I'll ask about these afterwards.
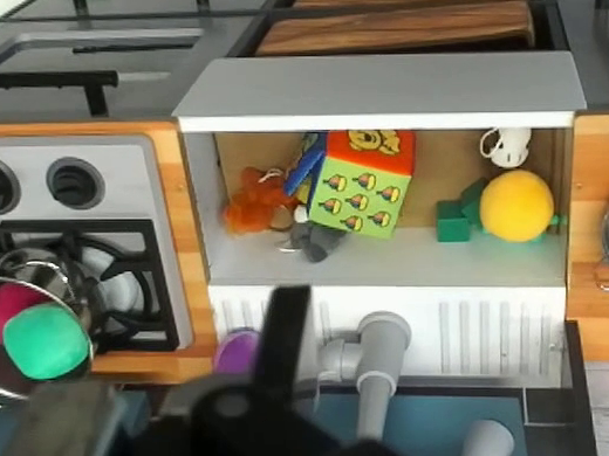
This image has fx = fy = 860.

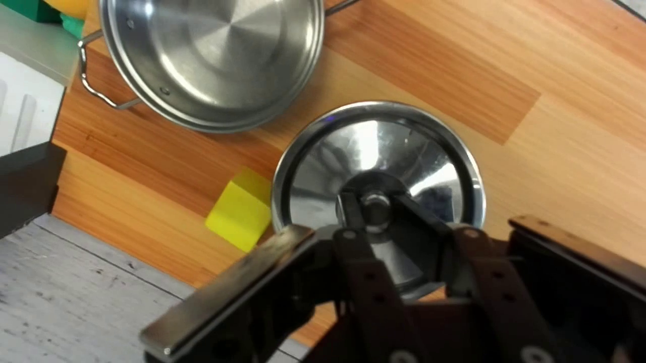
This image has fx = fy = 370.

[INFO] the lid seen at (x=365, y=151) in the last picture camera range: 17.1cm
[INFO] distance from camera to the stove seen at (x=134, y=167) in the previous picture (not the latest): 76.7cm
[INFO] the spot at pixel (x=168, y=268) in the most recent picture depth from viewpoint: 24.5cm
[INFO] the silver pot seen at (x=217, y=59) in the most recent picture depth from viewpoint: 19.7cm
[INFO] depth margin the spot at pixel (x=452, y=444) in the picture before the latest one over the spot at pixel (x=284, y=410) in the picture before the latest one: 63.7cm
